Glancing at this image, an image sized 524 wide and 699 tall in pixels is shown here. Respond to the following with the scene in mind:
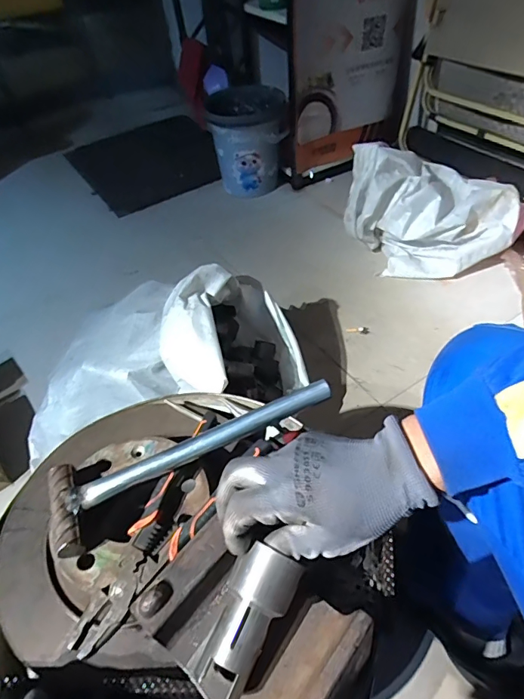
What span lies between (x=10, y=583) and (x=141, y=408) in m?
0.207

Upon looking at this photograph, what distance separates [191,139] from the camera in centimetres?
180.5

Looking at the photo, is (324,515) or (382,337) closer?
(324,515)

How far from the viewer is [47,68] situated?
5.916 ft

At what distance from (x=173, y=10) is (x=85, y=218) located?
824 millimetres

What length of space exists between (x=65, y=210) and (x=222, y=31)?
2.488 feet

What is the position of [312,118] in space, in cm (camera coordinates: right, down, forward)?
(15.6, -71.5, 136.4)

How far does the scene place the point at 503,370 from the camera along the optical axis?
0.978 ft

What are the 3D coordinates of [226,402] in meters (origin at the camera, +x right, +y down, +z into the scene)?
(-0.043, 0.065, 0.538)

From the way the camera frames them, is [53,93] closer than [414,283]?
No

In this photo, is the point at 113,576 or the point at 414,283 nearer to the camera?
the point at 113,576

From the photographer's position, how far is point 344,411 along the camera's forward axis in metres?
0.919

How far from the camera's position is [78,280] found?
1.174m

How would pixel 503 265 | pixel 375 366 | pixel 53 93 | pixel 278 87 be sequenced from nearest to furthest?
pixel 375 366, pixel 503 265, pixel 278 87, pixel 53 93

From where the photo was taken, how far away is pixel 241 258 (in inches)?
48.69

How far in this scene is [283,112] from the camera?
1.296 m

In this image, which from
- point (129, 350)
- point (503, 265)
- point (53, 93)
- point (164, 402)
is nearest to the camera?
point (164, 402)

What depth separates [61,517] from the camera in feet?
1.247

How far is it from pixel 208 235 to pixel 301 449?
1053 mm

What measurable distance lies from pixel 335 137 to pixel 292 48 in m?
0.323

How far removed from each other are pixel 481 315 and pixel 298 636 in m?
0.925

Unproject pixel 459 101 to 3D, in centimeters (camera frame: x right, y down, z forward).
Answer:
(56.4, -70.9, 125.7)

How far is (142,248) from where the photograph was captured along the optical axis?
1247 mm
